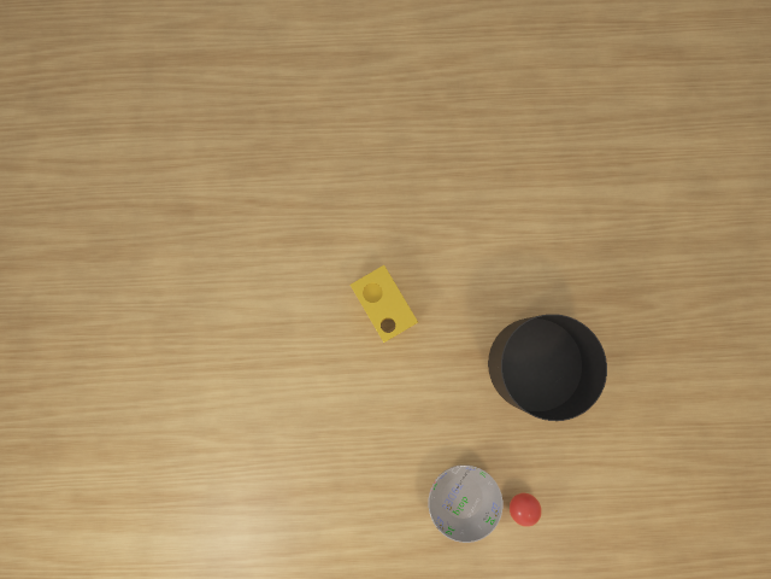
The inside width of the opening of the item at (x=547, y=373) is 12.3 cm.
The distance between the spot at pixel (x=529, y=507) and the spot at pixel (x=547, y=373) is 16.9 cm.
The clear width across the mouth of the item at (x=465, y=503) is 9.1 cm.
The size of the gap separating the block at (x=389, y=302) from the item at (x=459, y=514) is 17.8 cm.
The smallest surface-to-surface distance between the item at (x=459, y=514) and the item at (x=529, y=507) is 1.2 cm.
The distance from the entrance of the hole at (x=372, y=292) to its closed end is 0.7 cm.
